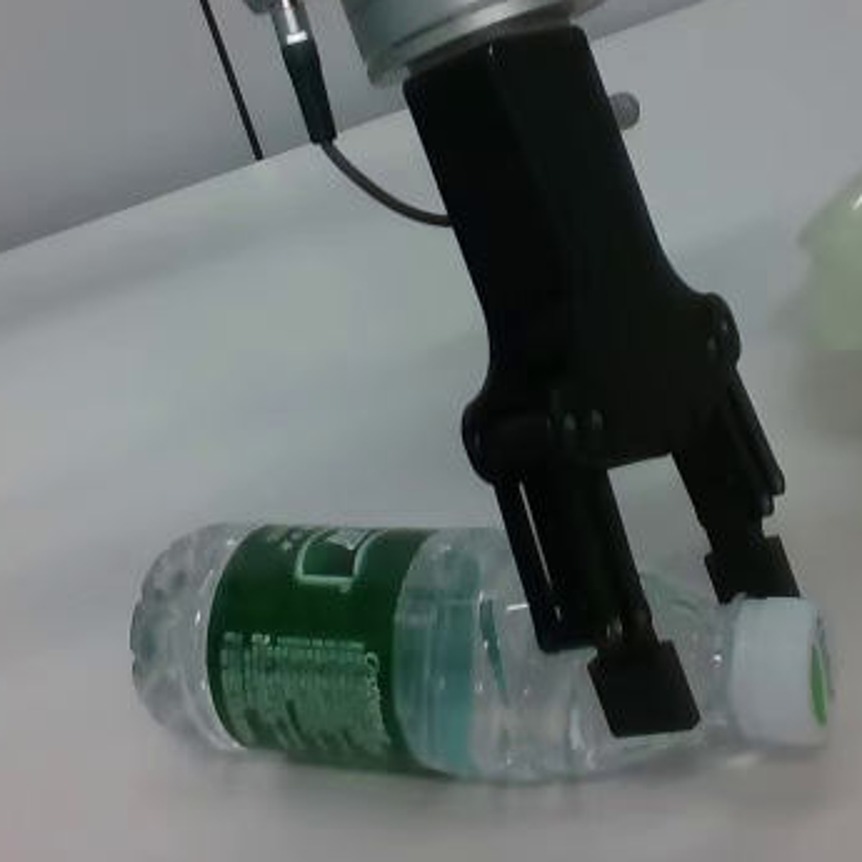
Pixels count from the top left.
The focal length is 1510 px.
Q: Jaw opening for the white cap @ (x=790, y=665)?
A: 0.9 inches.
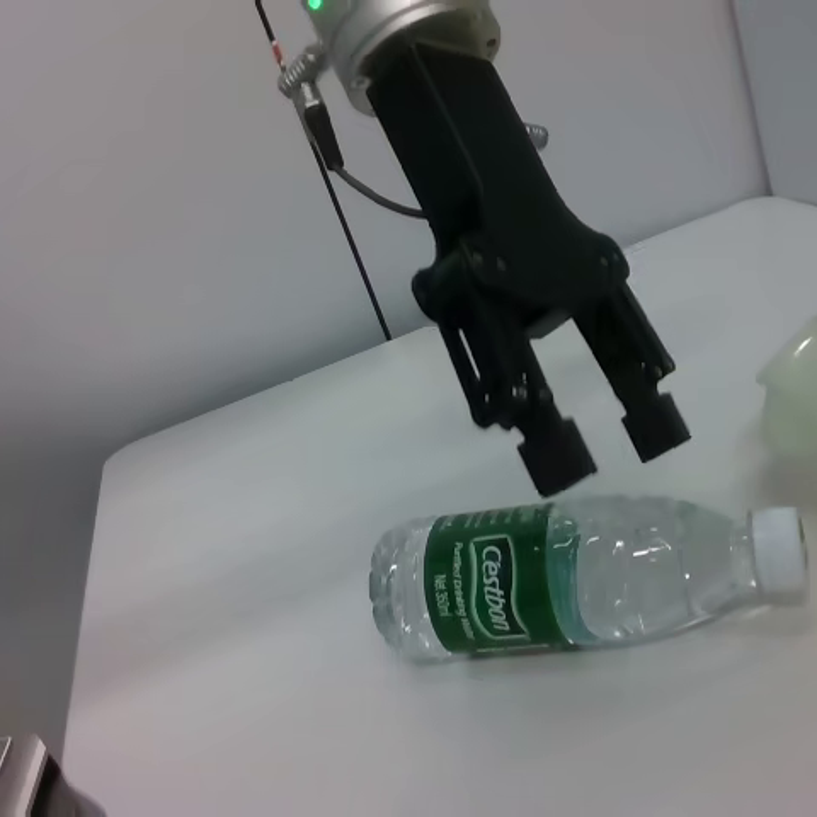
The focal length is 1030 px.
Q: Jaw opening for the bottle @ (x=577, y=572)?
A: 2.4 inches.
